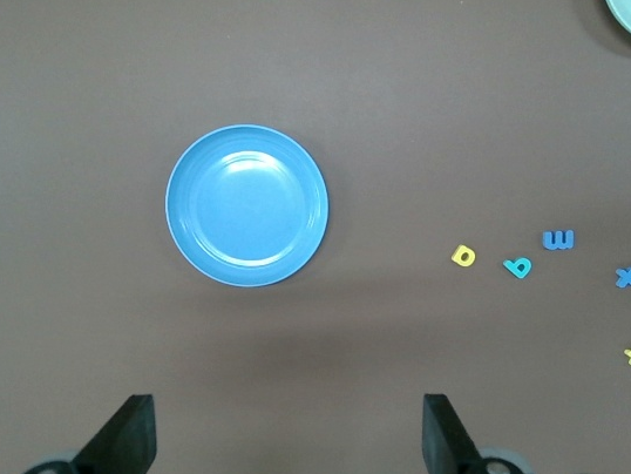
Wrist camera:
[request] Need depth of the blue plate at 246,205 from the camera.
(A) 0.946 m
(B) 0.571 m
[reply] (B)
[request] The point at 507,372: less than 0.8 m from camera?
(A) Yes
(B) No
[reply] (A)
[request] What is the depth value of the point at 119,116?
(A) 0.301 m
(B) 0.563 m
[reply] (B)
